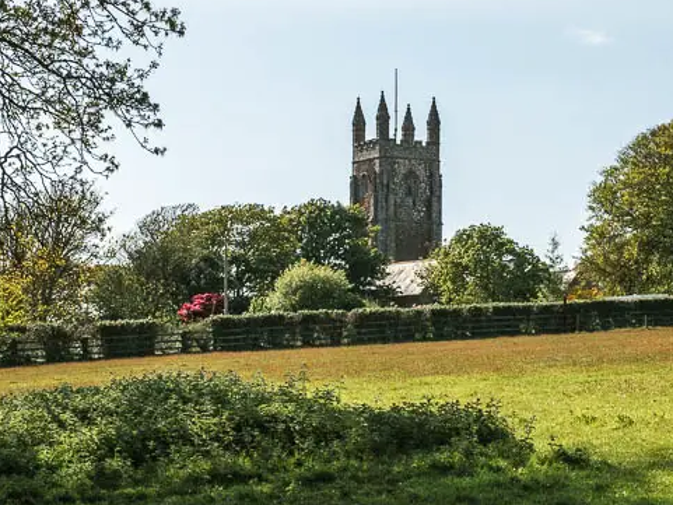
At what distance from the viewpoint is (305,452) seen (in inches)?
571

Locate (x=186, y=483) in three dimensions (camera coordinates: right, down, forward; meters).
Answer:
(-1.65, 2.54, 13.07)

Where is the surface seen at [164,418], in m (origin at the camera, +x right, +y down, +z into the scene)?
(-2.23, 2.16, 15.33)

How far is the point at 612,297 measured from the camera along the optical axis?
206 ft

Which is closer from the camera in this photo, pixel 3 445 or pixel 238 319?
pixel 3 445

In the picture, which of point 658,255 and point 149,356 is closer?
point 149,356

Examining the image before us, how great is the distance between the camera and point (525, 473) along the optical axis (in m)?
13.1

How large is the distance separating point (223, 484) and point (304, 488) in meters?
1.03

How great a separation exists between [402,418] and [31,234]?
20.5ft

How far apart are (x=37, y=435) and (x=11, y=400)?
3.16m

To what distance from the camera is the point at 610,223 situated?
67.2 meters

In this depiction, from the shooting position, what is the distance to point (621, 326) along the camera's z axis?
186 ft

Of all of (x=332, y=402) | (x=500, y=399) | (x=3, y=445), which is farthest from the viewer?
(x=500, y=399)

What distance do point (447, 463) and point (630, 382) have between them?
1169 cm

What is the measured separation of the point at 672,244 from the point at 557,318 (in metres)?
12.5

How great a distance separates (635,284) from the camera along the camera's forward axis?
6779 centimetres

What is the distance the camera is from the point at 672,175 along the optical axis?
6493cm

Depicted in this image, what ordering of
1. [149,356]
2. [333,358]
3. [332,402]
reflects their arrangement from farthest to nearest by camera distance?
1. [149,356]
2. [333,358]
3. [332,402]

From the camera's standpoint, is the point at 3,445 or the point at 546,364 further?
the point at 546,364

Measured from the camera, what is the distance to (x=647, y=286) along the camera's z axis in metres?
68.1

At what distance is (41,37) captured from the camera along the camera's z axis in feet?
53.3

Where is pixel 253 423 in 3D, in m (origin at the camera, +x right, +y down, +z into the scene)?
(-1.07, 2.22, 15.31)

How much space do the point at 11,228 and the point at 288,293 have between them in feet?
199
